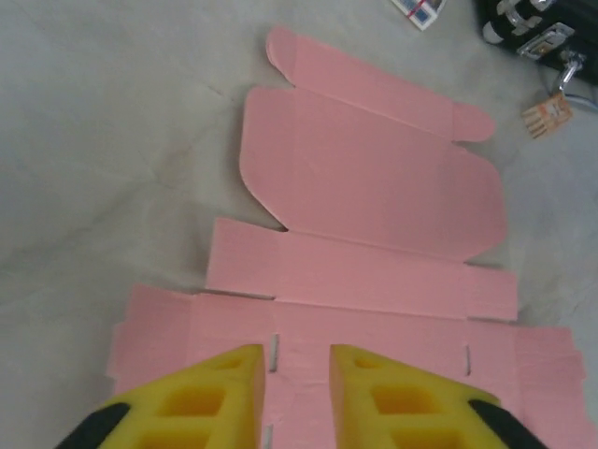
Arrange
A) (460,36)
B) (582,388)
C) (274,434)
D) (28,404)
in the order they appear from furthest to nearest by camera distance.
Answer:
(460,36) > (582,388) > (274,434) > (28,404)

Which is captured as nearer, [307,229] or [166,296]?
[166,296]

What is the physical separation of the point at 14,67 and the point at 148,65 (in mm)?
62

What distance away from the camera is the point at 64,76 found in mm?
184

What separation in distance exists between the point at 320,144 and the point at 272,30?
0.09m

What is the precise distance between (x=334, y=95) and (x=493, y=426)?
0.24 metres

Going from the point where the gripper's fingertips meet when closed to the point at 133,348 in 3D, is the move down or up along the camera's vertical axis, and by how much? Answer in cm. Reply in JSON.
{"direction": "down", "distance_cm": 2.2}

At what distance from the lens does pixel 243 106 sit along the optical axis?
8.84 inches

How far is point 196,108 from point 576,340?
1.172ft

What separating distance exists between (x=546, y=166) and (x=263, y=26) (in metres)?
0.30

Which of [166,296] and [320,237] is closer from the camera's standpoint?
[166,296]

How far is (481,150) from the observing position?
31.6 cm

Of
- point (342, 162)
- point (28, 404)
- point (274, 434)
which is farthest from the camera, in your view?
point (342, 162)

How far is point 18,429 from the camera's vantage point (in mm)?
146

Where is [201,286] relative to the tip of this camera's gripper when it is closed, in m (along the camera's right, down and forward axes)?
(-0.048, -0.004, 0.097)

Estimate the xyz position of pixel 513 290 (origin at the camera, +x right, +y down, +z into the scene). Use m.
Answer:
(0.176, 0.052, 0.292)

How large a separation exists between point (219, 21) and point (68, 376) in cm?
21.4

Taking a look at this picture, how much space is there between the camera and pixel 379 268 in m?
0.24

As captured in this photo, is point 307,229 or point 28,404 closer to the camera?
point 28,404

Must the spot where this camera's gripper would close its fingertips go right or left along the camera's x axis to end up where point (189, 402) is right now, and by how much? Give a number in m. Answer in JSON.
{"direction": "left", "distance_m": 0.021}

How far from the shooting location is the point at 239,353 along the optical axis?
8.4 centimetres

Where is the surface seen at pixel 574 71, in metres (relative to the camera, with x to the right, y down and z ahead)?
(0.285, -0.156, 0.369)

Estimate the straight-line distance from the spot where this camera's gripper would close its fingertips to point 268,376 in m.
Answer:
0.11

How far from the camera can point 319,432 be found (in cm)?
19.8

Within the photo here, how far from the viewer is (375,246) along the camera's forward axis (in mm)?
243

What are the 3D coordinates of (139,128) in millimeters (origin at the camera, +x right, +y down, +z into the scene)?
(-82, -52, 195)

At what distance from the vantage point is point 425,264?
0.26m
